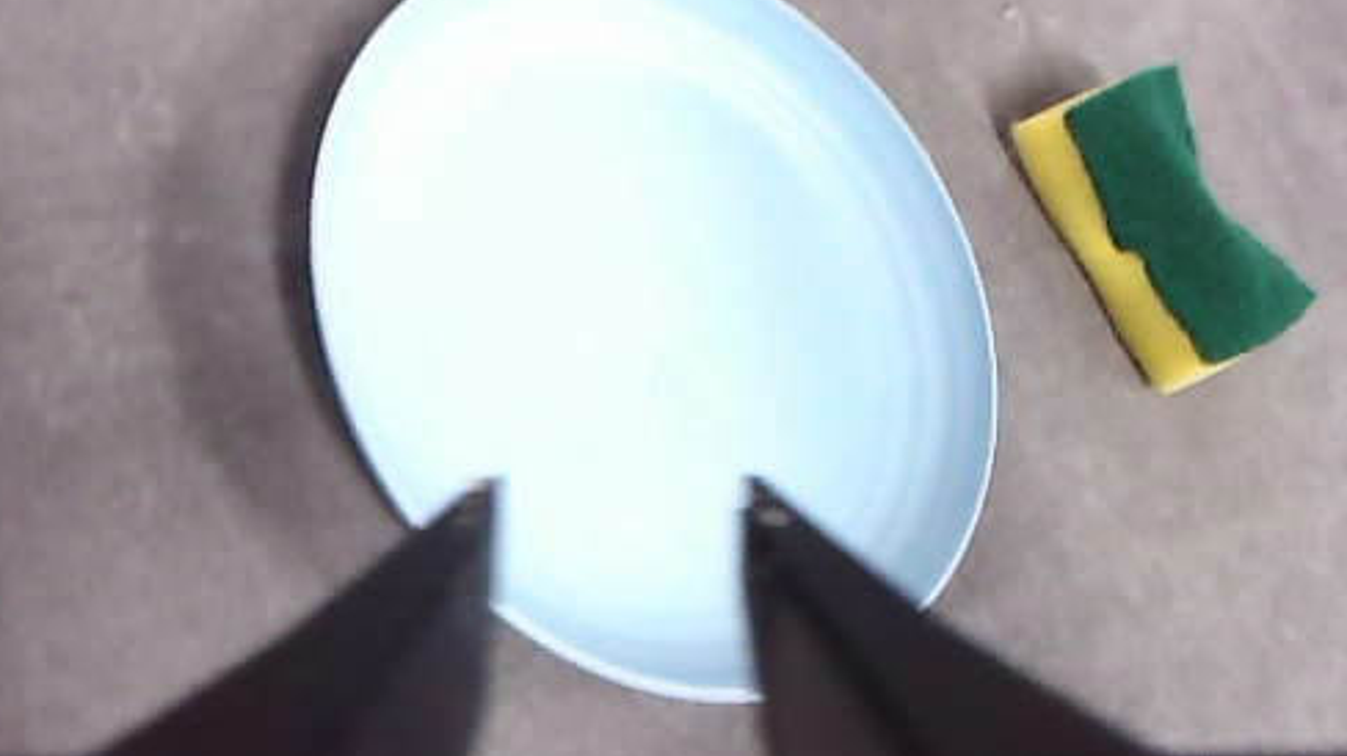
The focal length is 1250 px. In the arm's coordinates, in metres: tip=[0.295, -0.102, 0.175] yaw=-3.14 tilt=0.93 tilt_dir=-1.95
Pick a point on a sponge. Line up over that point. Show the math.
Sponge: pixel (1166, 224)
Where the gripper would land: (259, 752)
Gap right in the picture ≈ 0.253 m
Gap up in the picture ≈ 0.163 m
Picture right, in the arm's axes = (cos(yaw), sin(yaw)) = (cos(-3.14), sin(-3.14)) = (-1.000, -0.002)
Picture up, in the arm's axes = (-sin(yaw), cos(yaw)) = (0.002, -1.000)
Move = gap right × picture right + gap up × picture up = 0.253 × (-1.000, -0.002) + 0.163 × (0.002, -1.000) = (-0.253, -0.164) m
Target = tip + move = (0.295, -0.102) + (-0.253, -0.164) = (0.042, -0.266) m
Distance to move = √((-0.253)² + (-0.164)²) = 0.302 m
Already lined up (within 0.02 m)? 0.302 ≥ 0.02, so no
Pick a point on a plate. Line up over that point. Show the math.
Plate: pixel (652, 296)
Where the gripper would land: (259, 752)
Gap right in the picture ≈ 0.088 m
Gap up in the picture ≈ 0.118 m
Picture right, in the arm's axes = (cos(yaw), sin(yaw)) = (cos(-3.14), sin(-3.14)) = (-1.000, -0.002)
Picture up, in the arm's axes = (-sin(yaw), cos(yaw)) = (0.002, -1.000)
Move = gap right × picture right + gap up × picture up = 0.088 × (-1.000, -0.002) + 0.118 × (0.002, -1.000) = (-0.088, -0.118) m
Target = tip + move = (0.295, -0.102) + (-0.088, -0.118) = (0.207, -0.220) m
Distance to move = √((-0.088)² + (-0.118)²) = 0.147 m
Already lined up (within 0.02 m)? 0.147 ≥ 0.02, so no
